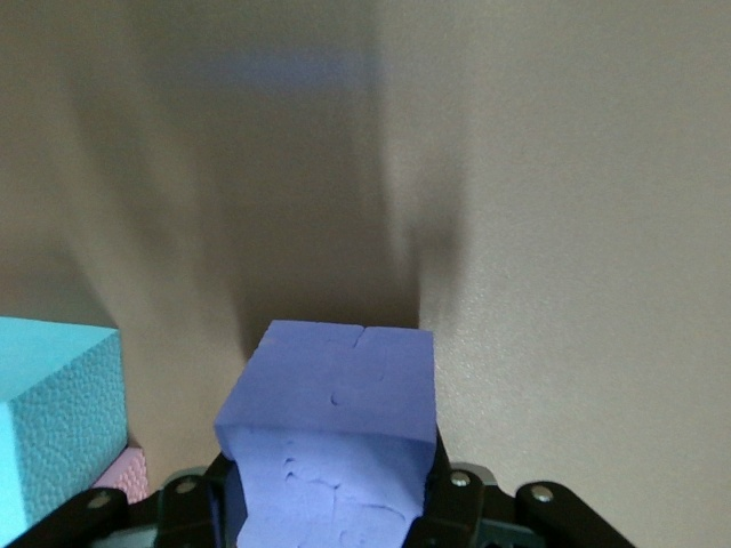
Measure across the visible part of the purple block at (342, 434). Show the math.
Actual span ≈ 6.0 cm
Endpoints: (217, 434), (435, 434)
Apparent span = 435 - 217 = 218 px
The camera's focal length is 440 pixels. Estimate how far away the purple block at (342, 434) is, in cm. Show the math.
Distance from the camera = focal length · actual span / apparent span = 440 · 6.0 / 218 = 12.1 cm
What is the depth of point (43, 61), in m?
0.165
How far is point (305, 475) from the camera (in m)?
0.124
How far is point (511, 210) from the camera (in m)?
0.174
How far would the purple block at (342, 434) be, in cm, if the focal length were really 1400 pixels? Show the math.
Distance from the camera = focal length · actual span / apparent span = 1400 · 6.0 / 218 = 38.5 cm
